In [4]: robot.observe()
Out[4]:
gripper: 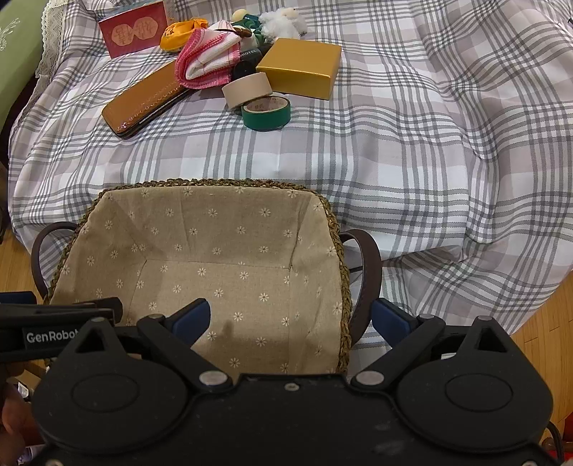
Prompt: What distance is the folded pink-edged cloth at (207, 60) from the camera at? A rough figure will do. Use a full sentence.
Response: In this image, the depth of the folded pink-edged cloth at (207, 60) is roughly 232 millimetres.

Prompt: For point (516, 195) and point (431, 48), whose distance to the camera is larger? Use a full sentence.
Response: Looking at point (516, 195) and point (431, 48), the one further back is point (431, 48).

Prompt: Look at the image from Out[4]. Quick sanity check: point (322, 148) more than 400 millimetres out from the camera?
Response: No.

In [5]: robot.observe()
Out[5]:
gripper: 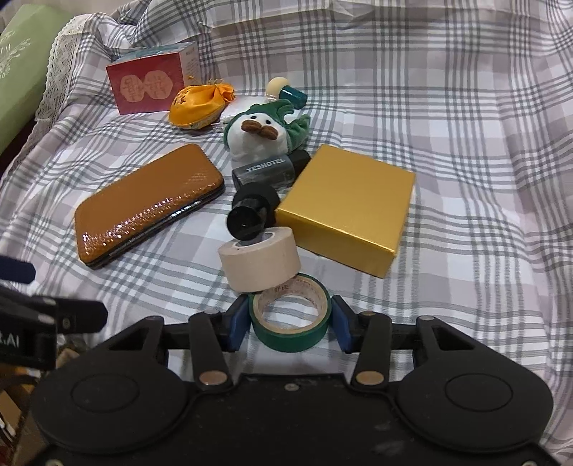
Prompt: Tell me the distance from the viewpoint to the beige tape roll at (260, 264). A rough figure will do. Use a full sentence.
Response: Along the camera's viewing axis, the beige tape roll at (260, 264) is 149 millimetres out.

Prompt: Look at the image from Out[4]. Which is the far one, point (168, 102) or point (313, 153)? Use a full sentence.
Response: Of point (168, 102) and point (313, 153), the more distant from the viewpoint is point (168, 102).

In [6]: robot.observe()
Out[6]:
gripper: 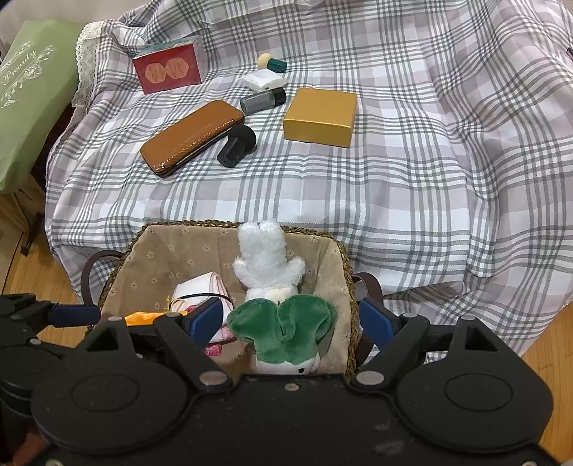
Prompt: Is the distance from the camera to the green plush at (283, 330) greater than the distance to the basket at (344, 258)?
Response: No.

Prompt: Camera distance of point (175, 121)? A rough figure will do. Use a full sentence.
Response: The camera sees point (175, 121) at a depth of 378 millimetres.

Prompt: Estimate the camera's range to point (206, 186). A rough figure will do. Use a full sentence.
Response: The scene depth at point (206, 186) is 297 millimetres.

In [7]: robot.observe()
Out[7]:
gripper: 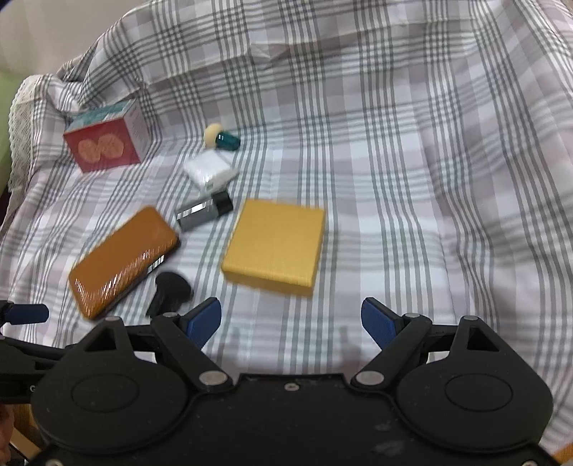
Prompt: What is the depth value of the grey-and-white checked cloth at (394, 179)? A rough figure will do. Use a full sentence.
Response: The camera sees the grey-and-white checked cloth at (394, 179) at a depth of 327 millimetres.

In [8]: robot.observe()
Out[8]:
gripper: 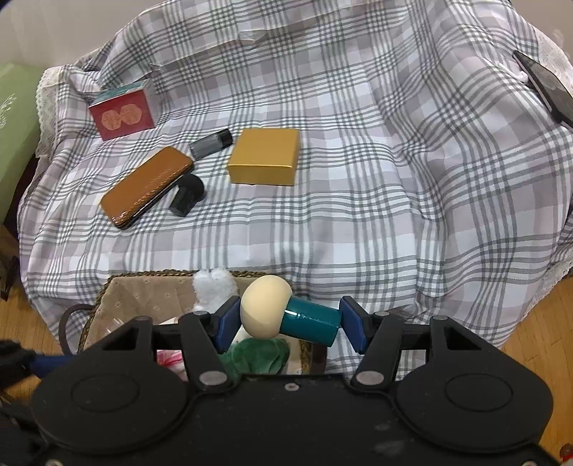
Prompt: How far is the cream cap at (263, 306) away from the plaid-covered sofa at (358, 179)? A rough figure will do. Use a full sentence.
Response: The distance from the cream cap at (263, 306) to the plaid-covered sofa at (358, 179) is 261 millimetres.

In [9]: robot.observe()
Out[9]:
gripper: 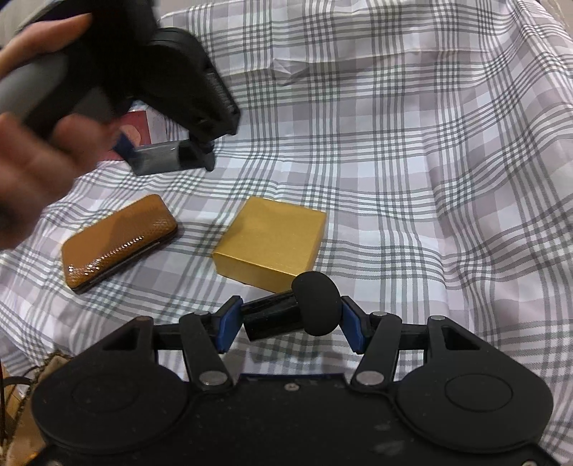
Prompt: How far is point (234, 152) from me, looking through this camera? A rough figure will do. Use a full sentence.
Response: From the viewpoint of this photo, point (234, 152) is 413 millimetres away.

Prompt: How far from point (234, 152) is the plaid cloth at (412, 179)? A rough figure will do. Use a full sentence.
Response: Measured in 3D, the distance from the plaid cloth at (412, 179) to point (234, 152) is 275 millimetres.

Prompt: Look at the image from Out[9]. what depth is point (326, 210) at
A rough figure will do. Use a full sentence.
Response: From where the picture was taken, point (326, 210) is about 322 millimetres away.

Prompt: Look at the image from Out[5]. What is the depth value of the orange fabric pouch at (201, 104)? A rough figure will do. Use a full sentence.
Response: The estimated depth of the orange fabric pouch at (201, 104) from the camera is 271 millimetres.

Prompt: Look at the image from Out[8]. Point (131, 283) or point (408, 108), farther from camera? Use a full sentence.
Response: Between point (131, 283) and point (408, 108), the greater distance from the camera belongs to point (408, 108).

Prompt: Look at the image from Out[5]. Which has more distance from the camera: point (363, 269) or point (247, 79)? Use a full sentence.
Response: Out of point (247, 79) and point (363, 269), the one further from the camera is point (247, 79).

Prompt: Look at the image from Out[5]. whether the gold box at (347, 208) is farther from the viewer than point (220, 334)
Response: Yes.

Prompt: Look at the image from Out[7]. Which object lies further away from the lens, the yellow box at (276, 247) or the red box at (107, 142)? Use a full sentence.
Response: Ranking the yellow box at (276, 247) and the red box at (107, 142) by depth, the farther comes out as the red box.

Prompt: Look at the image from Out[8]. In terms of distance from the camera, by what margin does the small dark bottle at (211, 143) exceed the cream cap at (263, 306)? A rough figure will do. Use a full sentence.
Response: The distance from the camera to the small dark bottle at (211, 143) exceeds that to the cream cap at (263, 306) by 262 millimetres.

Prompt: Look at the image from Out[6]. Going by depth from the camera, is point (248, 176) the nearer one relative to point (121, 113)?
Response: Yes.

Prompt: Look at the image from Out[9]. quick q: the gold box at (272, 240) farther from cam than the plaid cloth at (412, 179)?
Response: No.

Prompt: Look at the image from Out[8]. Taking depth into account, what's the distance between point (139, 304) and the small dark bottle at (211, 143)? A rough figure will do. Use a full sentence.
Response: distance from point (139, 304) to the small dark bottle at (211, 143) is roughly 258 millimetres

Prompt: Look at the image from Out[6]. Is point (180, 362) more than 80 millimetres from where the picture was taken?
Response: No.

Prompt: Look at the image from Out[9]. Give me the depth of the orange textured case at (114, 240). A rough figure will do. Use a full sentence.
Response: As far as I can tell, the orange textured case at (114, 240) is 249 millimetres from the camera.

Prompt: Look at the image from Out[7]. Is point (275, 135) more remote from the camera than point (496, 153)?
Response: Yes.

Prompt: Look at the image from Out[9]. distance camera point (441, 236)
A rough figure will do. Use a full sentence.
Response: The estimated depth of point (441, 236) from the camera is 287 millimetres.

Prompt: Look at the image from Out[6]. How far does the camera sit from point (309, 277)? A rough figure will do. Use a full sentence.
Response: The scene depth at point (309, 277) is 297 millimetres.

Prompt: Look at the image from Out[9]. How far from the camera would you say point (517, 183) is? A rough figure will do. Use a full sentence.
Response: The camera is separated from point (517, 183) by 185 millimetres.

